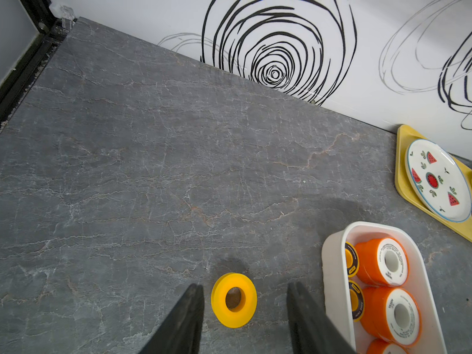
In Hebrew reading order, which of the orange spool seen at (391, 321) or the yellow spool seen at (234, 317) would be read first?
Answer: the orange spool
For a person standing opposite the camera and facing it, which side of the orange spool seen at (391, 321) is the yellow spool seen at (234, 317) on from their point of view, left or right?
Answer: right
